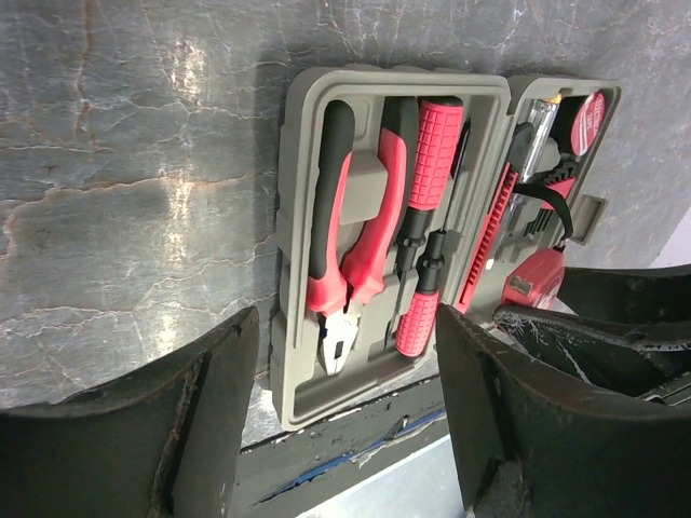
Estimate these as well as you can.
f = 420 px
what depth is the spot at <538, 196> at
I need it in m. about 0.277 m
I'm trying to tell which is farther from the camera, the spot at <564, 449> or the spot at <26, 366>. the spot at <26, 366>
camera to the spot at <567, 258> longer than camera to the spot at <301, 185>? (Y/N) Y
What's the camera's distance to the spot at <337, 67> (m)? about 0.159 m
So how far is the spot at <538, 196> from the spot at <567, 258> (m)? about 0.205 m
Camera-to-spot at <373, 273> range (m)? about 0.218 m
